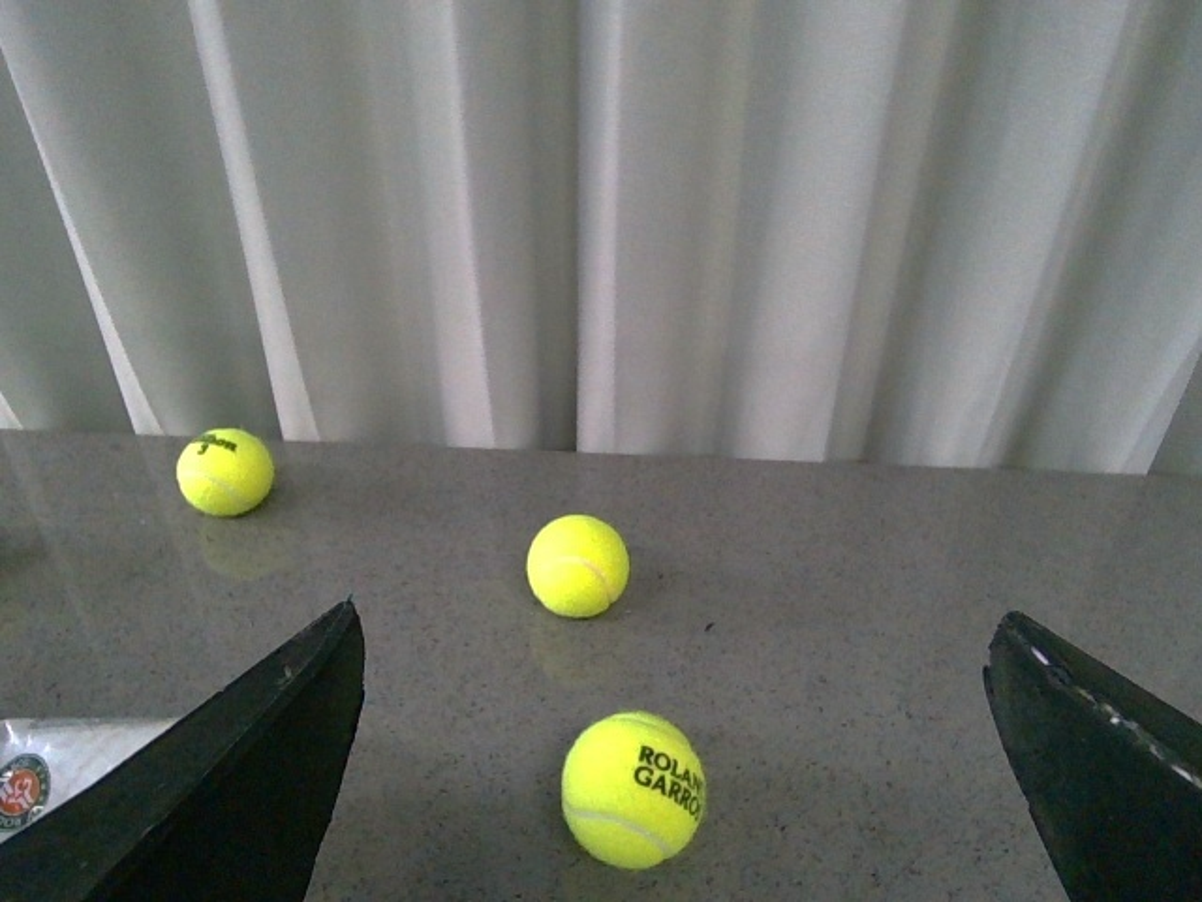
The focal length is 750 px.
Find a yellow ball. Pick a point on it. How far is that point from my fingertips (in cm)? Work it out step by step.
Where the fingertips would meet: pixel (660, 628), depth: about 10.0 cm
Yellow ball: pixel (222, 470), depth: about 56.5 cm
Forward = object depth - fingertip depth = 56.5 - 10.0 = 46.5 cm
Right of the fingertips: about -29.6 cm
Down from the fingertips: about -1.4 cm
Straight-line distance = sqrt(forward^2 + right^2 + down^2) = sqrt(46.5^2 + (-29.6)^2 + (-1.4)^2) = 55.1 cm
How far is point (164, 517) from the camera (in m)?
0.603
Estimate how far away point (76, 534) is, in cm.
58.0
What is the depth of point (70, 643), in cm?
47.7
